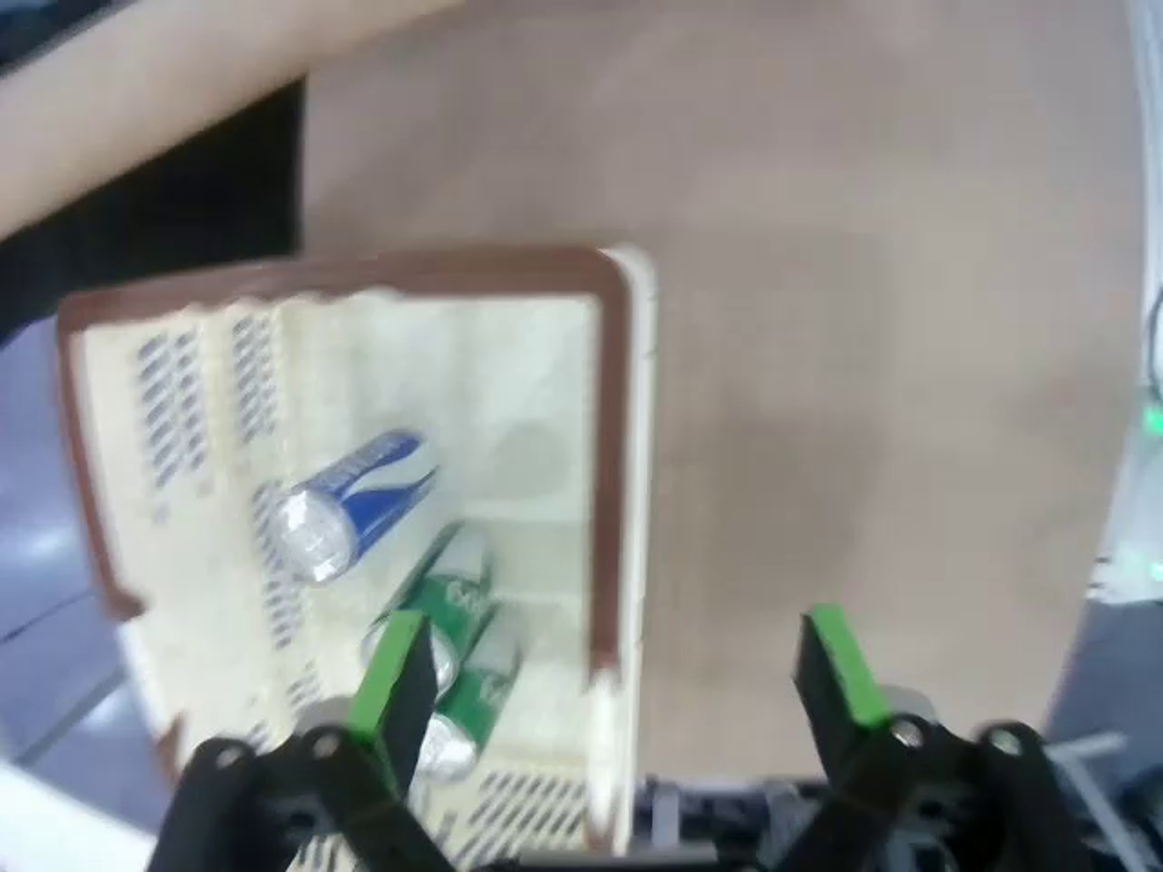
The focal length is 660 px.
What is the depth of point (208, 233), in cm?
39.5
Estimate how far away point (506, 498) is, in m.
0.432
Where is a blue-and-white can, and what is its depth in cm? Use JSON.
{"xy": [333, 516], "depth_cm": 30.7}
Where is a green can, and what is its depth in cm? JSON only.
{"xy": [466, 716], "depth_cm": 34.4}
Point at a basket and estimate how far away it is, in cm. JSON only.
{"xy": [215, 386], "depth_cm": 33.6}
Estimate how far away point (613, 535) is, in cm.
21.2
